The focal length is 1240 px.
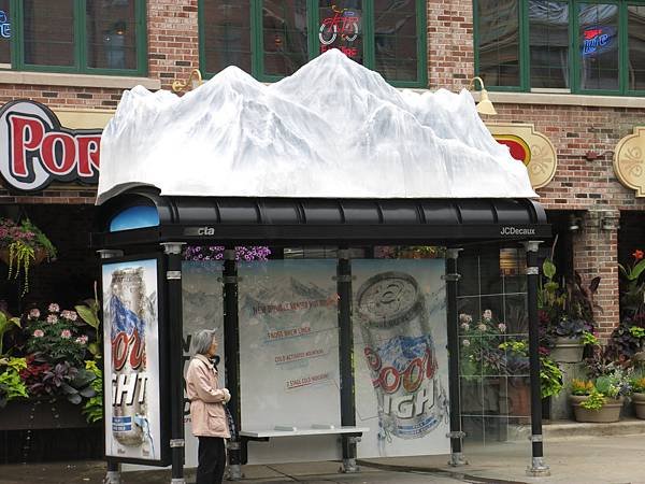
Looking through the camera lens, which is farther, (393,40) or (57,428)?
(393,40)

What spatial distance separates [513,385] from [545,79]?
21.5 ft

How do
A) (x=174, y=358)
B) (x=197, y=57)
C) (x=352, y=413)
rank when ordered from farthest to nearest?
1. (x=197, y=57)
2. (x=352, y=413)
3. (x=174, y=358)

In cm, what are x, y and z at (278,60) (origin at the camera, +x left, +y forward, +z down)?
(59, 1680, -245)

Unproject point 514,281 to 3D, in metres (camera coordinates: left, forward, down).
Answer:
(-1.99, 12.89, 0.41)

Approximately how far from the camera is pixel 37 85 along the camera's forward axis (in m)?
15.4

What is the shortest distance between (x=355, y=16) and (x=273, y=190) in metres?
6.83

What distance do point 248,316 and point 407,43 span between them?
649 centimetres

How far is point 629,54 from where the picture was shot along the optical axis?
18.7 m

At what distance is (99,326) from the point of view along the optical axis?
48.9ft

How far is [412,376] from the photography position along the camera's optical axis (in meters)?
12.9

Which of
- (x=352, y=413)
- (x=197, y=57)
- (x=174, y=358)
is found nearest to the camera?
(x=174, y=358)

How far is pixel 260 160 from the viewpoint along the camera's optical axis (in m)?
11.1

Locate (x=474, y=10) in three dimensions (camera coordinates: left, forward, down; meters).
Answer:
(-2.18, 17.83, -3.32)

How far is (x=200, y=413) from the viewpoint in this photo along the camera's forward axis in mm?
10508

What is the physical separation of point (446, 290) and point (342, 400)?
5.39 feet

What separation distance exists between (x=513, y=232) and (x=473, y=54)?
6486 millimetres

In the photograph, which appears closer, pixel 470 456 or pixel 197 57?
pixel 470 456

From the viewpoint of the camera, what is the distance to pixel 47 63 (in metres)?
15.6

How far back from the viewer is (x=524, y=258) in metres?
12.7

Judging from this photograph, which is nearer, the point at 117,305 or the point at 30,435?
the point at 117,305

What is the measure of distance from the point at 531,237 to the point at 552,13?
7220mm

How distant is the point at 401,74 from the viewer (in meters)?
17.4
